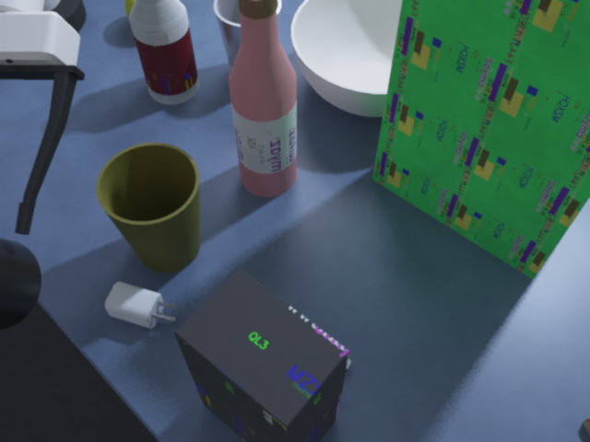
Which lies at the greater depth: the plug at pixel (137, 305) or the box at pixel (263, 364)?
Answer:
The plug, by depth.
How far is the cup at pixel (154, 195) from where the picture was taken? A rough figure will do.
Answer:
The camera is 60 cm from the cup at pixel (154, 195).
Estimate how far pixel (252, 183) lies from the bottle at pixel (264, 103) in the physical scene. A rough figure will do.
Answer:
12 cm
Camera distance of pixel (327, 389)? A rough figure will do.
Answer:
41 cm from the camera.
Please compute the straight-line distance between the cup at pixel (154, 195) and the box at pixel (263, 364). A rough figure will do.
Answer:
Approximately 26 cm.
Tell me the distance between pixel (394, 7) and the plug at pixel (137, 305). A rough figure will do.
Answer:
About 46 cm.
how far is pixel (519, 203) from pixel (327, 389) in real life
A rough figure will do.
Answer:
About 25 cm apart.
